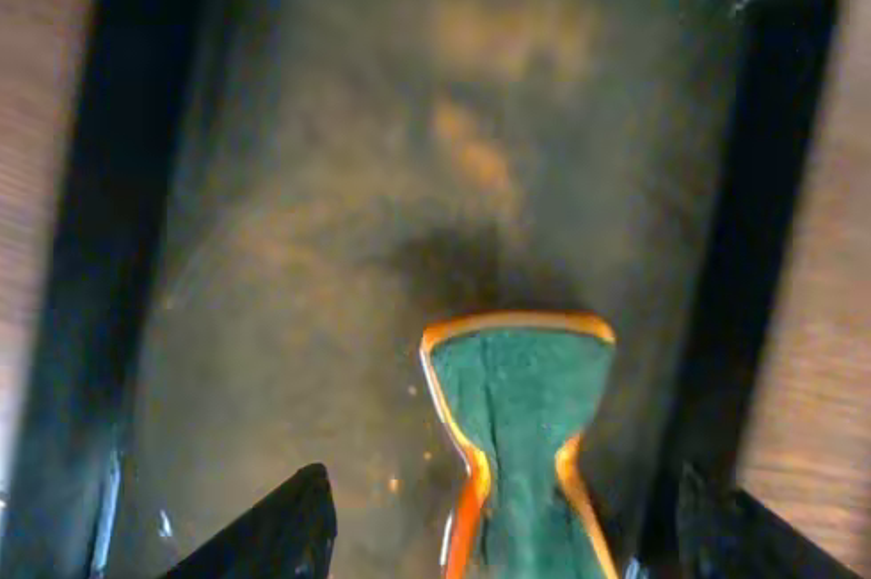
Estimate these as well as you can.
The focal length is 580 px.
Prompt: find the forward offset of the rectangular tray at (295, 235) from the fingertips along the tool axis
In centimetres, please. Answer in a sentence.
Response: The rectangular tray at (295, 235) lies ahead of the gripper tips, along the gripper axis, by 9.9 centimetres.

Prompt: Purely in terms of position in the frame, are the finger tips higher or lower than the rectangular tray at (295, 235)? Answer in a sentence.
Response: In the frame, the finger tips appear lower than the rectangular tray at (295, 235).

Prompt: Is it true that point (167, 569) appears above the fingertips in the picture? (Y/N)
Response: N.

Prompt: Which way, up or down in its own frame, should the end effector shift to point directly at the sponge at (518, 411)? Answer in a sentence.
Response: In gripper coordinates, the vertical direction toward the sponge at (518, 411) is down.

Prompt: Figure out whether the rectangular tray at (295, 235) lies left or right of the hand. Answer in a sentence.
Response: Relative to the gripper, the rectangular tray at (295, 235) is on the left.

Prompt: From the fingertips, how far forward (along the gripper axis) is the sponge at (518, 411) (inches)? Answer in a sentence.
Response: The remaining forward travel before the fingers are even with the sponge at (518, 411) is 2.3 inches.

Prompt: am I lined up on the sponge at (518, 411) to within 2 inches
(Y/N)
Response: Y.

